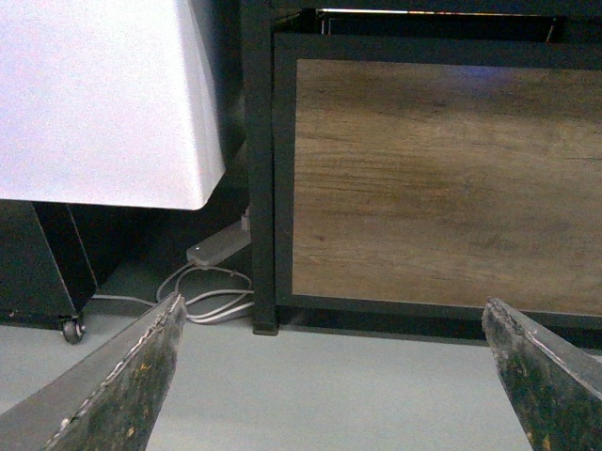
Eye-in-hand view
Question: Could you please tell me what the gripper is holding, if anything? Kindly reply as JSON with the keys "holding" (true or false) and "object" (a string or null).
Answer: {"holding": false, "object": null}

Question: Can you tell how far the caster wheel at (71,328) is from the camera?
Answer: 29.6 inches

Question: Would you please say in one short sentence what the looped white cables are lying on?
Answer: The looped white cables are lying on the floor.

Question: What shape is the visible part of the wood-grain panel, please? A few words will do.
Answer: Roughly rectangular

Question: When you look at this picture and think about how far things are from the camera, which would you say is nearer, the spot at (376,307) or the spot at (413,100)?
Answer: the spot at (413,100)

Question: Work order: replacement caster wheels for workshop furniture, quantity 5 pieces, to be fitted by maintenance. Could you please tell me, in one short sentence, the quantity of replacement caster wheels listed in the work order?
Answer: The work order lists 5 pieces.

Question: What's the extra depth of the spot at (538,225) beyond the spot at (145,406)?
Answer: 19.1 inches

